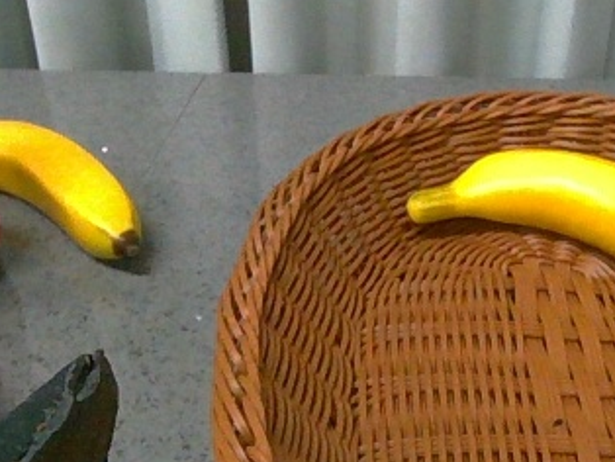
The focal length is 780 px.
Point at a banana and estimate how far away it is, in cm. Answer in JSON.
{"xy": [32, 163], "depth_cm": 41.9}
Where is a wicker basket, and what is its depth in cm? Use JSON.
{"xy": [484, 447], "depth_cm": 27.8}
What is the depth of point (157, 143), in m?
0.52
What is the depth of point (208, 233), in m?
0.42
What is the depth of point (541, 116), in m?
0.40
